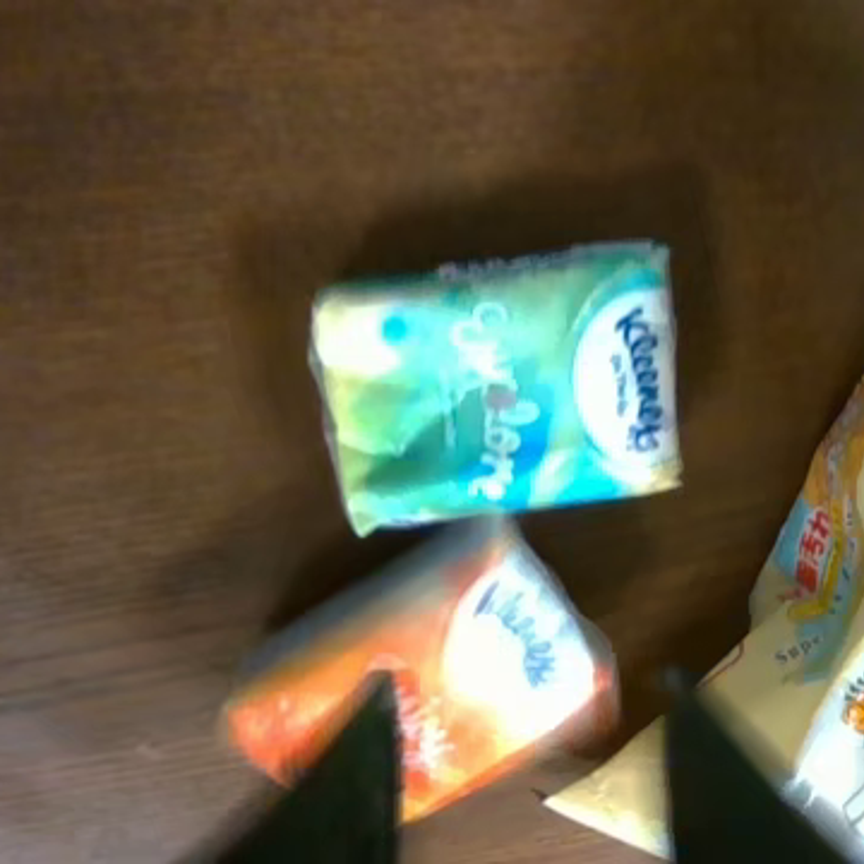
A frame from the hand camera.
* **width across the teal packet at 490,361:** 3 in
